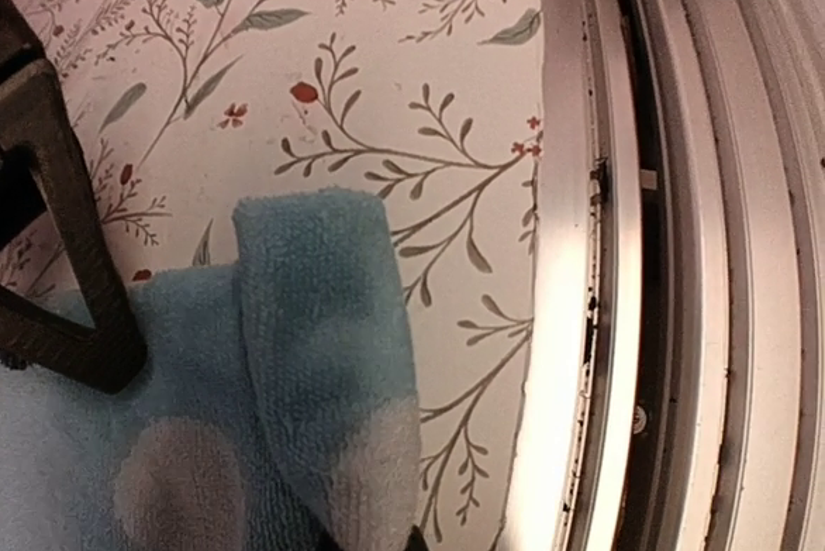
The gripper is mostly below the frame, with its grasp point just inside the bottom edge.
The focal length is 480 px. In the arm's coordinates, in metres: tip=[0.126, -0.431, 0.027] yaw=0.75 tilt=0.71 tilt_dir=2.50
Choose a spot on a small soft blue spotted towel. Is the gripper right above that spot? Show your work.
Small soft blue spotted towel: pixel (223, 505)
Where the gripper would land: (371, 545)
Offset right in the image ≈ -0.038 m
Offset up in the image ≈ 0.005 m
Image right, in the arm's axes = (cos(yaw), sin(yaw)) = (cos(0.75), sin(0.75)) = (0.732, 0.682)
Image up, in the arm's axes = (-sin(yaw), cos(yaw)) = (-0.682, 0.732)
Move = offset right * image right + offset up * image up = -0.038 * (0.732, 0.682) + 0.005 * (-0.682, 0.732) = (-0.031, -0.022) m
Target = tip + move = (0.126, -0.431) + (-0.031, -0.022) = (0.095, -0.453) m
Distance to move = sqrt((-0.031)^2 + (-0.022)^2) = 0.038 m
Lined up (within 0.02 m)? 0.038 >= 0.02, so no
